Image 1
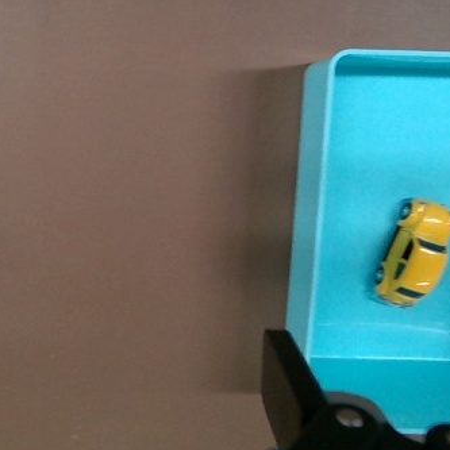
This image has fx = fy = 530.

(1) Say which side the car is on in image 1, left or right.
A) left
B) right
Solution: B
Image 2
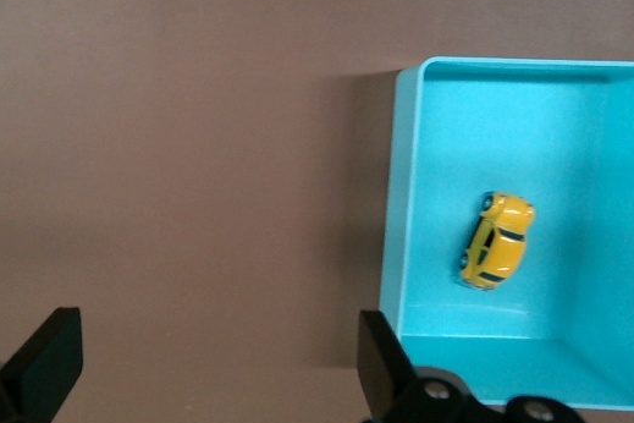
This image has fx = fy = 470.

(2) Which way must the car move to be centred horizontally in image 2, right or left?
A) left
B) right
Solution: A
